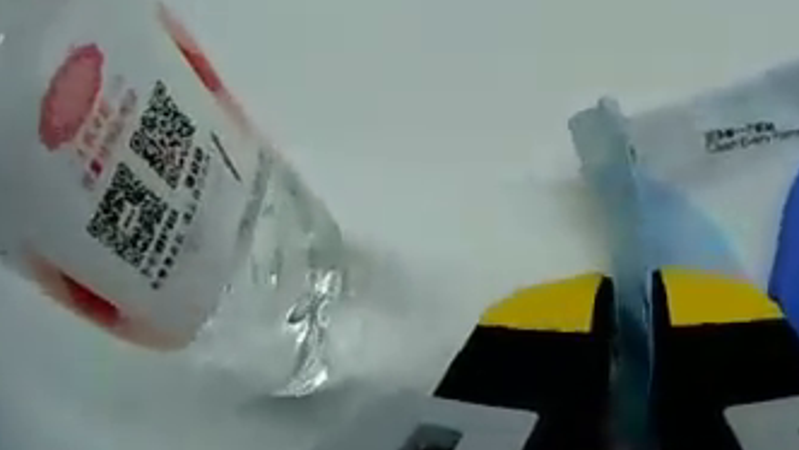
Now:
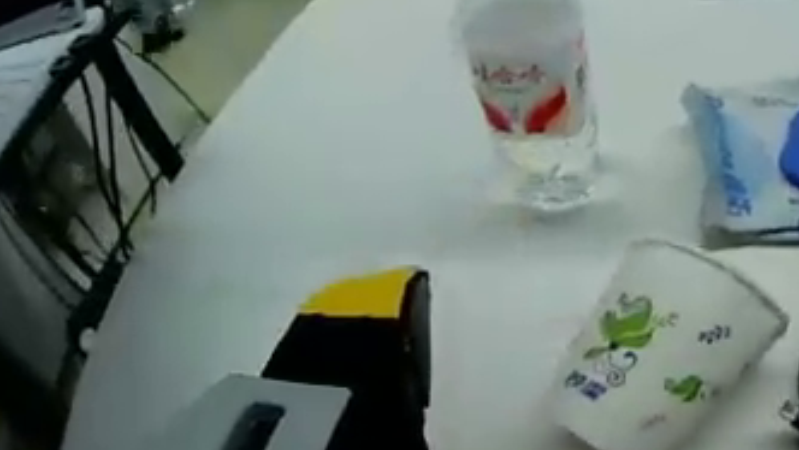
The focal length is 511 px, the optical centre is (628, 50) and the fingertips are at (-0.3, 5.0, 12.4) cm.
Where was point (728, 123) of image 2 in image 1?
[651, 205]
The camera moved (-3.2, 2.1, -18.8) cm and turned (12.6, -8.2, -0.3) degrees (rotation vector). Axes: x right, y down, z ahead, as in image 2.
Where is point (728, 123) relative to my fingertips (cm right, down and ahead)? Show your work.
Match in image 1: (651, 205)
Lens distortion: small
Without the rotation = (651, 205) rotated by (-12.6, 8.2, 0.3) degrees = (730, 344)
Shift in y = 344 - 123 = 221 px
Pixels from centre = 344 - 50 = 294 px
Depth = (focal length * move down - pixels from centre * move ahead) / shift = (511 * 2.1 - 294 * (-18.8)) / 221 = (1073.1 - (-5527.2)) / 221 = 6600.3 / 221 = 29.9 cm
Right of the camera = (x - centre x) * depth / focal length = (728 - 628) * 29.9 / 511 = 5.9 cm
Down from the camera = (y - centre y) * depth / focal length = (123 - 50) * 29.9 / 511 = 4.3 cm
Offset = (right, down, depth) - fingertips = (5.9, 4.3, 29.9) - (-0.3, 5.0, 12.4) = (6.2, -0.7, 17.5) cm
Between the fingers? no
